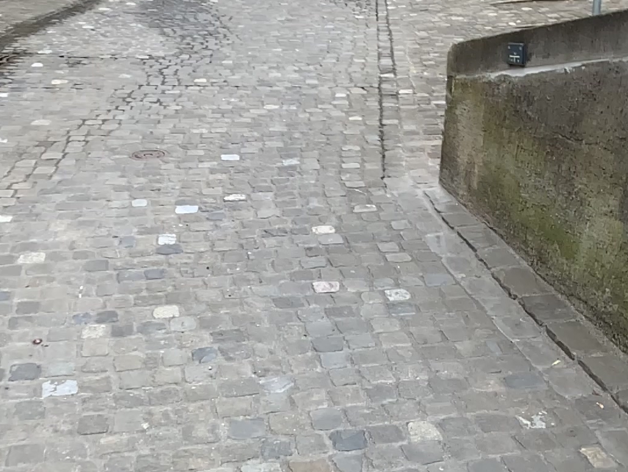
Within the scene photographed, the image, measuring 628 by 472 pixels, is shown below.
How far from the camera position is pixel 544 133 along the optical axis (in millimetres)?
3423

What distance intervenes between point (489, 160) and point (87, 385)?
1833mm

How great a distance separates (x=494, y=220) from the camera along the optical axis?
150 inches

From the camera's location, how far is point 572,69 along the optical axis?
10.6 feet

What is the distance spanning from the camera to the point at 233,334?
3.07 meters

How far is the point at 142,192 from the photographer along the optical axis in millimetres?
4243

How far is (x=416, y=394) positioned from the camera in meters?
2.77

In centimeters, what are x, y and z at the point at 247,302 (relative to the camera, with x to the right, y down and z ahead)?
(-22, 22, 327)

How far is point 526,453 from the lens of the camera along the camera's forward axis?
253cm

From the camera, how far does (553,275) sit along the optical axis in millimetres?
3357

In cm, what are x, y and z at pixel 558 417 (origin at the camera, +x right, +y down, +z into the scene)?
(65, 48, 269)

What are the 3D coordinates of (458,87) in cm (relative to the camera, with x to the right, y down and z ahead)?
(59, -61, 402)

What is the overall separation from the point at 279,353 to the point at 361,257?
0.76 meters

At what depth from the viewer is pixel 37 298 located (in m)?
3.28
